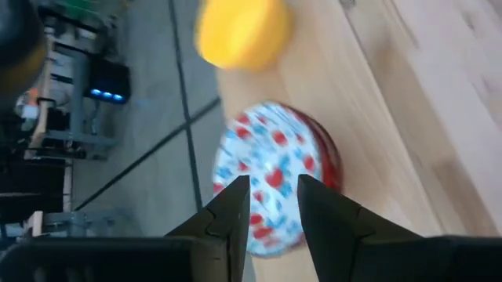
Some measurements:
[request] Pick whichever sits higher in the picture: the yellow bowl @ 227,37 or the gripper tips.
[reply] the yellow bowl @ 227,37
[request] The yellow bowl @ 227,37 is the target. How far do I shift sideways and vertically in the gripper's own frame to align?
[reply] left: 4.5 cm / up: 7.3 cm
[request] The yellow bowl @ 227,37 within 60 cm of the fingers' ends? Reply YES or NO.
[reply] YES
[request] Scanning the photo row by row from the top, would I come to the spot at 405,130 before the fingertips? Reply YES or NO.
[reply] YES
